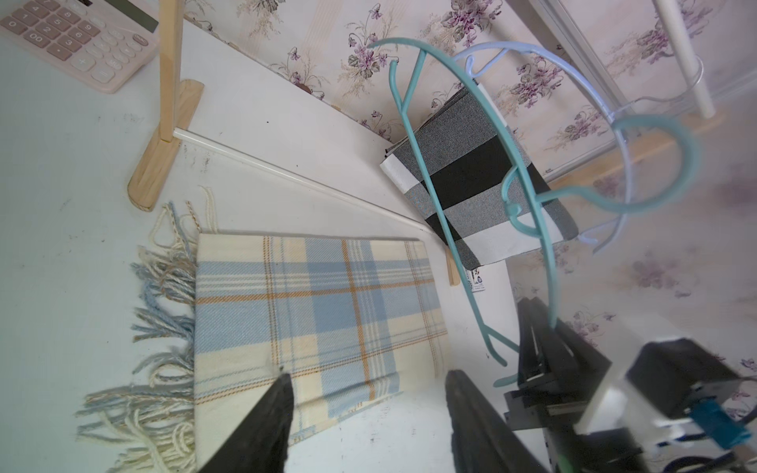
Question: Would the gripper have to move left or right to meet the cream-and-blue plaid fringed scarf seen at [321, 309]? Reply in plain English.
Answer: From what I can see, left.

Question: How far does the TCP still need to travel forward to reach the level of the cream-and-blue plaid fringed scarf? Roughly is fine. Reply in plain English.
Answer: 0.25 metres along the approach axis.

